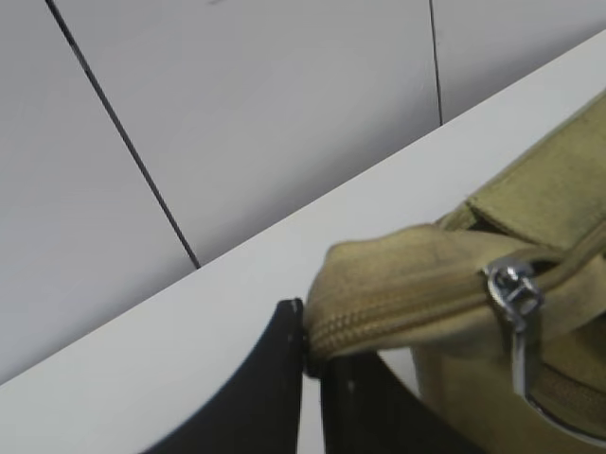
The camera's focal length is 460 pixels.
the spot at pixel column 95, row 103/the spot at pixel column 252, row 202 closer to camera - the spot at pixel column 95, row 103
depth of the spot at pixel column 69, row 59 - 37 cm
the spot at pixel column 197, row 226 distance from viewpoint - 50 cm
